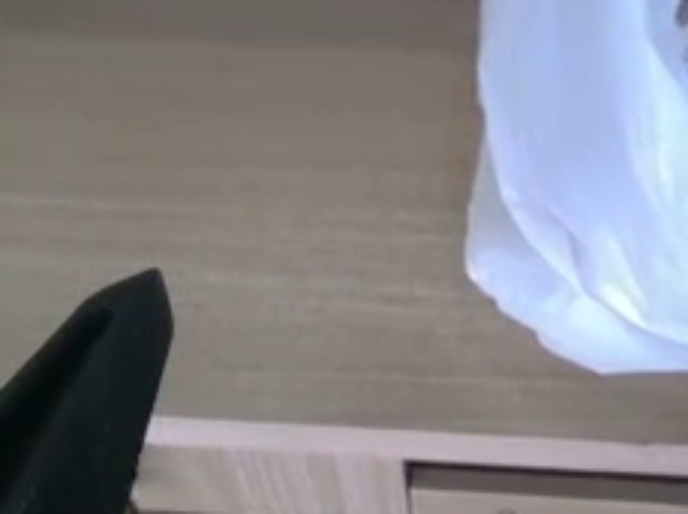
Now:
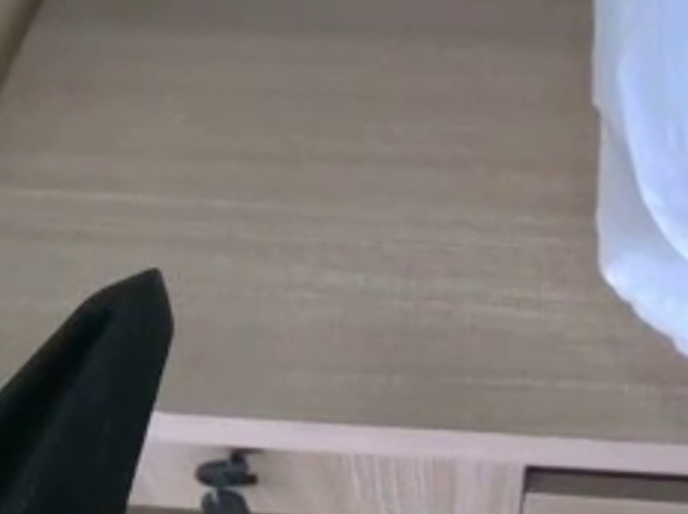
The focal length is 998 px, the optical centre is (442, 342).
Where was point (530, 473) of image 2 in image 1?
[410, 468]
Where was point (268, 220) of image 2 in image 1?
[151, 220]
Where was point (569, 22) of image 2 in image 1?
[464, 24]
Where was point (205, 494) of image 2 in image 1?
hidden
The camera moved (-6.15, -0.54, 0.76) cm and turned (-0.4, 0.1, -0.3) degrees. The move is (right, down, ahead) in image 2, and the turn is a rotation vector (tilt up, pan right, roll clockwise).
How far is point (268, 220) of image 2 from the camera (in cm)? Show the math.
Same point in image 1: (151, 220)
Lens distortion: small
Corrected for the turn = (151, 220) rotated by (0.4, -0.1, 0.3) degrees = (150, 211)
Parallax in x = 150 − 268 = -118 px
Pixels from centre = 150 − 442 = -292 px
Depth = (focal length × move right − pixels from centre × move ahead) ÷ parallax = (998 × (-6.15) − (-292) × 0.76) ÷ (-118) = (-6137.7 − (-221.92)) ÷ (-118) = -5915.78 ÷ (-118) = 50.1 cm
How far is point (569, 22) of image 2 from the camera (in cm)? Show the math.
Same point in image 1: (464, 24)
Lens distortion: small
Corrected for the turn = (464, 24) rotated by (0.4, -0.1, 0.3) degrees = (464, 16)
Parallax in x = 464 − 569 = -105 px
Pixels from centre = 464 − 442 = 22 px
Depth = (focal length × move right − pixels from centre × move ahead) ÷ parallax = (998 × (-6.15) − 22 × 0.76) ÷ (-105) = (-6137.7 − 16.72) ÷ (-105) = -6154.42 ÷ (-105) = 58.6 cm
